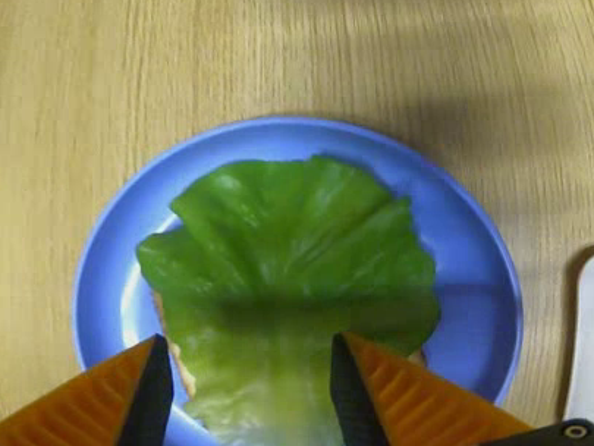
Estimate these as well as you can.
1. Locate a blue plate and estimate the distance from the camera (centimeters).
(483, 308), 19.6 cm
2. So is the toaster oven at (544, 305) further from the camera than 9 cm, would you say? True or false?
I don't see a toaster oven.
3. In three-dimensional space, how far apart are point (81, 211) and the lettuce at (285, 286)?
14.1 cm
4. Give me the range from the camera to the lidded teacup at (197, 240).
This photo doesn't show any lidded teacup.
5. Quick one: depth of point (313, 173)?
20.7 cm
